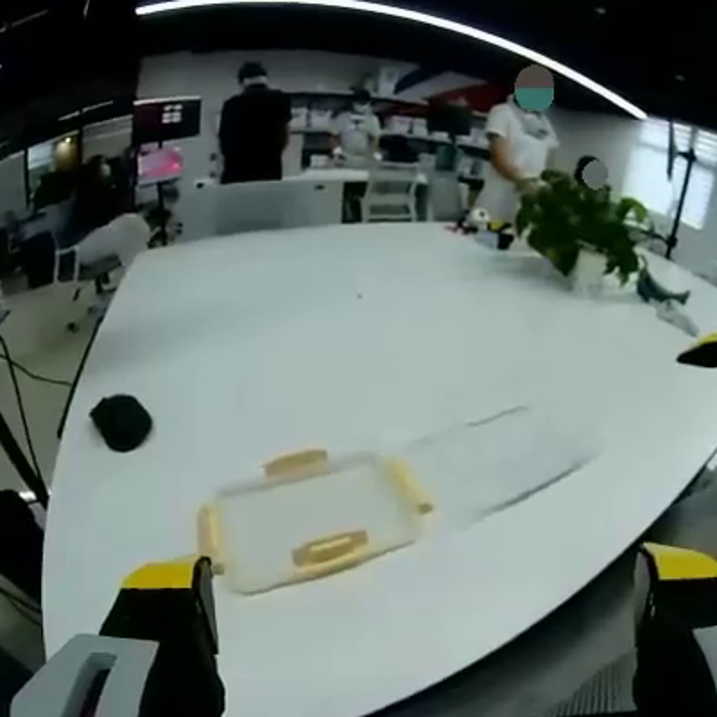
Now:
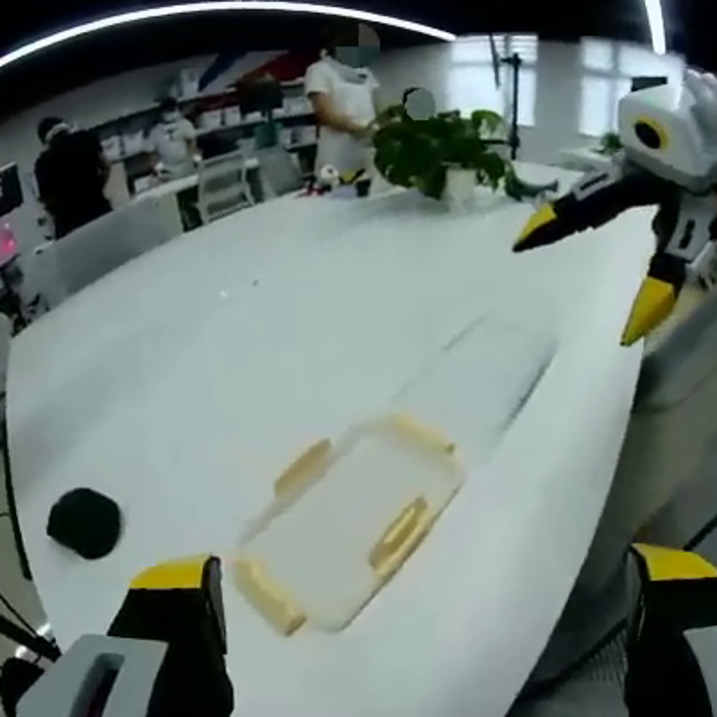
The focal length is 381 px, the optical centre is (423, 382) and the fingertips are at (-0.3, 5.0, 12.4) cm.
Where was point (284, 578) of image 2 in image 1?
[229, 535]
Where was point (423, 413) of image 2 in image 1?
[419, 469]
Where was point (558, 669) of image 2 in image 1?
out of view
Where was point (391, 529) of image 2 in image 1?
[322, 542]
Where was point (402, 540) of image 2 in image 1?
[330, 557]
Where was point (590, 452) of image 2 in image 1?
[552, 571]
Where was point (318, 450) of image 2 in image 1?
[310, 456]
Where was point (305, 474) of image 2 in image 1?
[295, 471]
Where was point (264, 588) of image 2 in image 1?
[211, 534]
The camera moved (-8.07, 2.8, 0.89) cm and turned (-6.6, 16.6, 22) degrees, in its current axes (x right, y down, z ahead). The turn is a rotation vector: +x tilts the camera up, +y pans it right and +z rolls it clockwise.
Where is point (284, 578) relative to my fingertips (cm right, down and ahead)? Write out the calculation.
Match in image 1: (229, 535)
Lens distortion: significant, but it mostly cancels in the depth
With the camera's turn undone = (229, 535) rotated by (6.6, -16.6, -22) degrees = (161, 601)
Shift in x = 161 − 284 = -123 px
Pixels from centre = 161 − 423 = -262 px
Depth = (focal length × move right − pixels from centre × move ahead) ÷ shift = (381 × (-8.07) − (-262) × 0.89) ÷ (-123) = (-3074.67 − (-233.18)) ÷ (-123) = -2841.49 ÷ (-123) = 23.1 cm
Right of the camera ≈ -9.9 cm
Down from the camera ≈ 13.9 cm
Offset = (right, down, depth) − fingertips = (-9.9, 13.9, 23.1) − (-0.3, 5.0, 12.4) = (-9.6, 8.9, 10.7) cm
Between the fingers? no
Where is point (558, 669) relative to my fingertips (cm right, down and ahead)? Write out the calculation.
Match in image 1: out of view, so can't triangulate
Depth ≈ 18.5 cm
Right of the camera ≈ 8.8 cm
Down from the camera ≈ 18.8 cm
Offset = (right, down, depth) − fingertips = (8.8, 18.8, 18.5) − (-0.3, 5.0, 12.4) = (9.1, 13.8, 6.1) cm
Between the fingers? no
